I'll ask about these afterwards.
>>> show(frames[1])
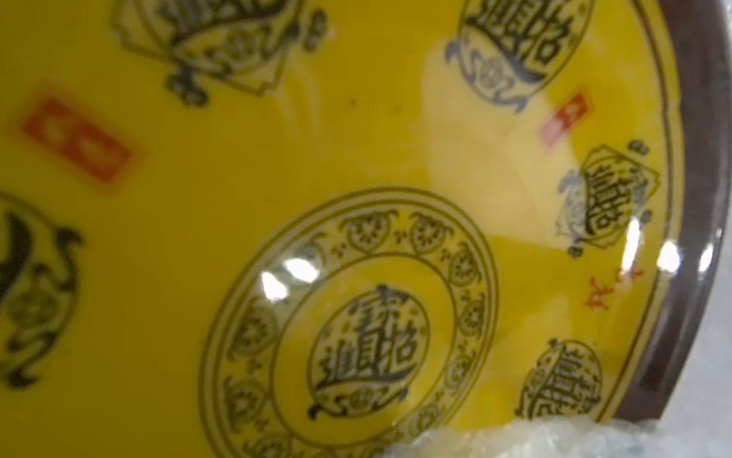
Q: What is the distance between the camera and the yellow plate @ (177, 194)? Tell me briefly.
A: That's 57 mm.
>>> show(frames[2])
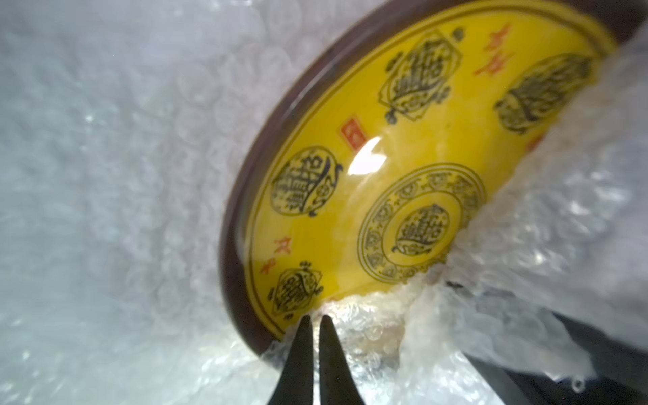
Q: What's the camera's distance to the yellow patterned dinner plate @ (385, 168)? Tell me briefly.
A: 81 mm or so.
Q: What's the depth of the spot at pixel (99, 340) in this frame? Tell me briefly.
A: Maybe 81 mm.
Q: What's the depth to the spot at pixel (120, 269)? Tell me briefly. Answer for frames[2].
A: Somewhere near 74 mm.
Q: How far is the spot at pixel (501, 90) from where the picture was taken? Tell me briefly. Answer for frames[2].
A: The spot at pixel (501, 90) sits about 76 mm away.
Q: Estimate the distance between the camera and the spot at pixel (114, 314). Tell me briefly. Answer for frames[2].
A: Estimated at 78 mm.
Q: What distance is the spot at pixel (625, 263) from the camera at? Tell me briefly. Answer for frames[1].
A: That's 96 mm.
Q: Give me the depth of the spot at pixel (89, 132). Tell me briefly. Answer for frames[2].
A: About 61 mm.
